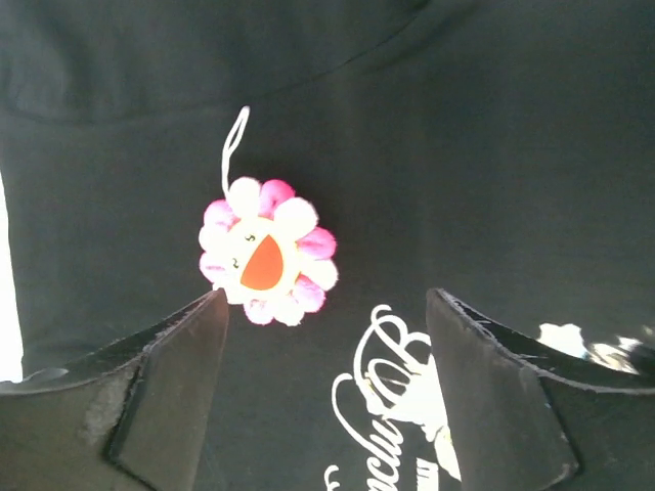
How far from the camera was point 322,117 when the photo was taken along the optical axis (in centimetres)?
16.6

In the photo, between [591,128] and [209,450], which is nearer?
[591,128]

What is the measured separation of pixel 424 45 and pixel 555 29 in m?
0.04

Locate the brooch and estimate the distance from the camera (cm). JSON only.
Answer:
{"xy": [267, 252], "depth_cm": 16.9}

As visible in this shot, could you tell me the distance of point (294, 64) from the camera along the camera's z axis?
0.16 metres

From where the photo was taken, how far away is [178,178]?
18.7cm

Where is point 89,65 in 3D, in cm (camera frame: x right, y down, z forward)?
(-11.1, -8.4, 18.2)

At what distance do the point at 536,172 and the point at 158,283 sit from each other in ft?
0.59

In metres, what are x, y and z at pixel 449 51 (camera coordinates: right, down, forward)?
(0.044, -0.072, 0.146)

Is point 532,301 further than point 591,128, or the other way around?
point 532,301

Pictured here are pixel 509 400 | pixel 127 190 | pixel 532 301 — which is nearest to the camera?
pixel 509 400

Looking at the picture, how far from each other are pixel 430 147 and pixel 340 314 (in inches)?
3.29

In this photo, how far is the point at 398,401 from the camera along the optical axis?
0.646ft

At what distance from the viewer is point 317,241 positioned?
6.59 inches

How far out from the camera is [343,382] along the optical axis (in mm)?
200

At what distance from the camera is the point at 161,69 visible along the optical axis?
0.561 feet

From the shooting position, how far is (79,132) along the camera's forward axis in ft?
0.63

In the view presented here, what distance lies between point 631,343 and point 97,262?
250 millimetres
